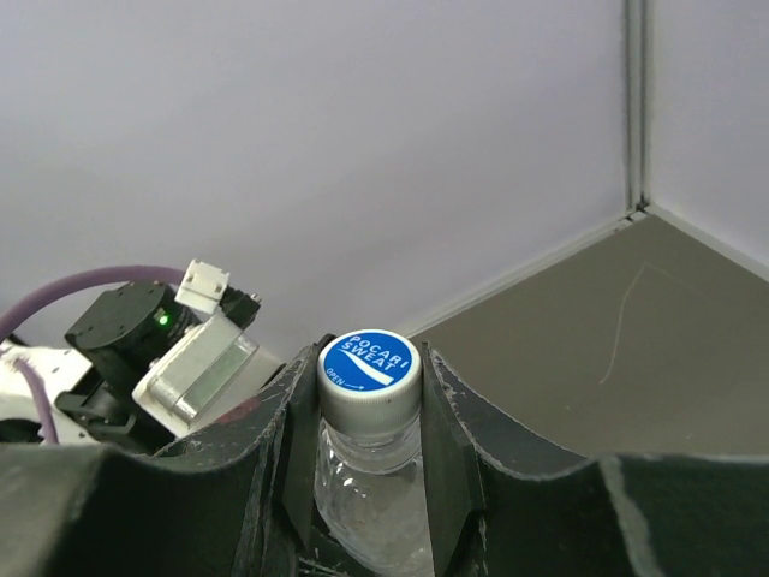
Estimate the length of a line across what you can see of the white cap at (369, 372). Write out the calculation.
Actual size: about 3.1 cm
Edges: (369, 329), (369, 438)
Apparent size = 438 - 329 = 109 px
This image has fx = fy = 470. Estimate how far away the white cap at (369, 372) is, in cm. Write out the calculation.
Distance = focal length * actual size / apparent size = 470 * 3.1 / 109 = 13.4 cm
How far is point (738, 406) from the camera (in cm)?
54.1
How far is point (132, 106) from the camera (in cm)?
55.5
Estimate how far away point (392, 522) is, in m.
0.154
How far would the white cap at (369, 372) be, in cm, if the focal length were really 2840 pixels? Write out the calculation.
Distance = focal length * actual size / apparent size = 2840 * 3.1 / 109 = 80.8 cm
